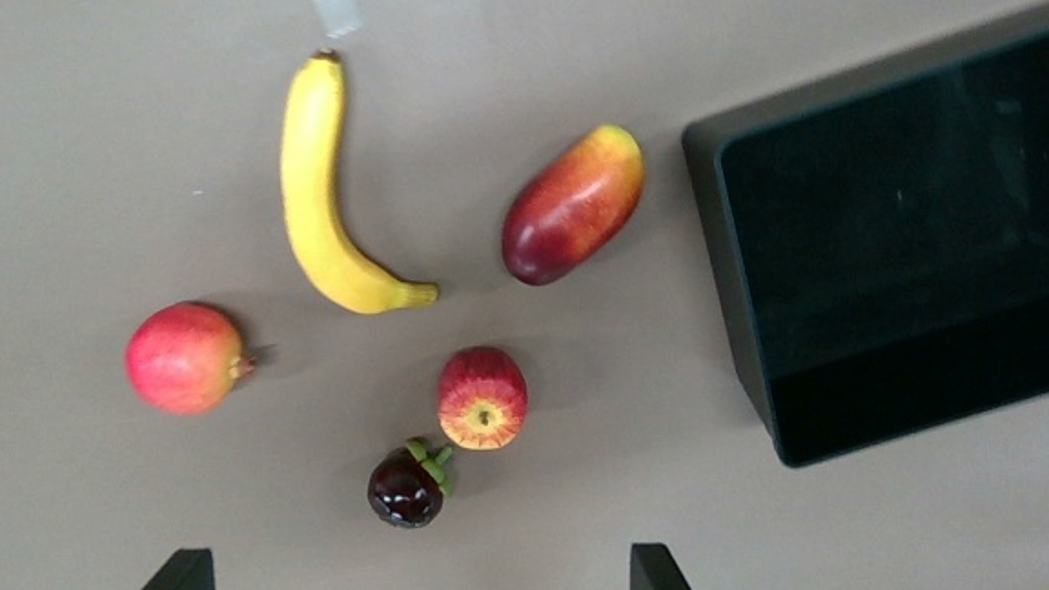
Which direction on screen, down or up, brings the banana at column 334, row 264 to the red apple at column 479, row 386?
down
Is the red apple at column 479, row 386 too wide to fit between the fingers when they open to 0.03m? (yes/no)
Yes.
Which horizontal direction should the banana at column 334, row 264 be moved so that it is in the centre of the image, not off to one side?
right
